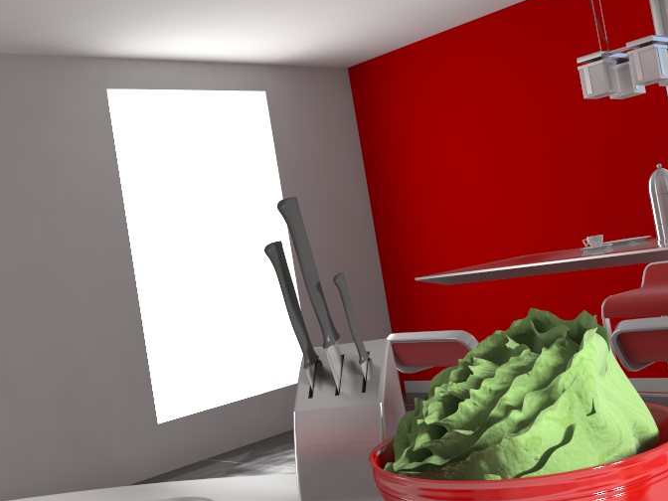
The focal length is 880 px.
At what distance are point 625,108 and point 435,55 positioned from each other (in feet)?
5.01

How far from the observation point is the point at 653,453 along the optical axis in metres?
0.56

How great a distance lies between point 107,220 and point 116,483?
1.56 metres

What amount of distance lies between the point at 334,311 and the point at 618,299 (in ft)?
9.04

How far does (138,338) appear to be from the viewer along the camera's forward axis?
5.41 meters

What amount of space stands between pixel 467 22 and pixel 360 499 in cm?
568

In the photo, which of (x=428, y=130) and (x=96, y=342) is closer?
(x=96, y=342)

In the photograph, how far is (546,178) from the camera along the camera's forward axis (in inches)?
229

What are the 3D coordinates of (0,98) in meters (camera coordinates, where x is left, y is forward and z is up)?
(1.90, 4.97, 0.86)

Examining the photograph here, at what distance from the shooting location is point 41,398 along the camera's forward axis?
494cm

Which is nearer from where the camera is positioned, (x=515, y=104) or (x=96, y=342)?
(x=96, y=342)

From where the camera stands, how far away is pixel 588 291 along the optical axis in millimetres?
5702

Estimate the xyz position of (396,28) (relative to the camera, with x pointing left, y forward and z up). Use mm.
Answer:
(-423, 5952, 1512)

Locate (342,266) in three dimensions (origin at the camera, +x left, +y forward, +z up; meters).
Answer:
(-0.06, 6.68, -0.12)

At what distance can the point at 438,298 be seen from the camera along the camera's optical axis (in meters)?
6.59

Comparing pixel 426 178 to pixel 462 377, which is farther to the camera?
pixel 426 178

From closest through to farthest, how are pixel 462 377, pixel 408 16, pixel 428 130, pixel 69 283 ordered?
pixel 462 377
pixel 69 283
pixel 408 16
pixel 428 130

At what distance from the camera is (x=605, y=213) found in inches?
219

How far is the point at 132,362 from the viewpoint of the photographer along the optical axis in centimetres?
536

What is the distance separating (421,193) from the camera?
659 centimetres

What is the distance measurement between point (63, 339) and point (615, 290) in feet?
11.1

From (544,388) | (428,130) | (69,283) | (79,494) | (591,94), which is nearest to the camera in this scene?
(544,388)

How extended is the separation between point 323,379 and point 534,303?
17.5 feet
